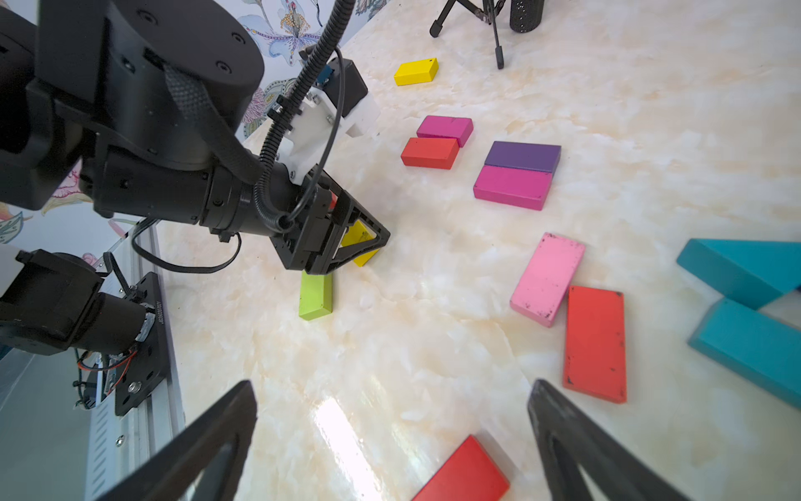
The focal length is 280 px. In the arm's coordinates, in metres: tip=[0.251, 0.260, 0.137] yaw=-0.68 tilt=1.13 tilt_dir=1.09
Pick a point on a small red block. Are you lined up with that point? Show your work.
Small red block: pixel (468, 479)
Spot straight below the gripper: (464, 428)
Gap right in the image ≈ 0.002 m
Gap up in the image ≈ -0.024 m
Image right, in the arm's axes = (cos(yaw), sin(yaw)) = (cos(-0.68), sin(-0.68)) = (0.778, -0.629)
Image up, in the arm's axes = (-sin(yaw), cos(yaw)) = (0.629, 0.778)
Move = gap right × image right + gap up × image up = 0.002 × (0.778, -0.629) + (-0.024) × (0.629, 0.778) = (-0.014, -0.020) m
Goal = tip + move = (0.251, 0.260) + (-0.014, -0.020) = (0.237, 0.240) m
Length of the move = √((-0.014)² + (-0.020)²) = 0.024 m
Lined up (within 0.02 m)? 0.024 ≥ 0.02, so no
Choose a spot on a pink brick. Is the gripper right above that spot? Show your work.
Pink brick: pixel (538, 296)
Spot straight below the gripper: (464, 428)
Gap right in the image ≈ 0.066 m
Gap up in the image ≈ 0.073 m
Image right, in the arm's axes = (cos(yaw), sin(yaw)) = (cos(-0.68), sin(-0.68)) = (0.778, -0.629)
Image up, in the arm's axes = (-sin(yaw), cos(yaw)) = (0.629, 0.778)
Move = gap right × image right + gap up × image up = 0.066 × (0.778, -0.629) + 0.073 × (0.629, 0.778) = (0.097, 0.015) m
Goal = tip + move = (0.251, 0.260) + (0.097, 0.015) = (0.348, 0.275) m
Length of the move = √(0.097² + 0.015²) = 0.098 m
Lined up (within 0.02 m)? 0.098 ≥ 0.02, so no
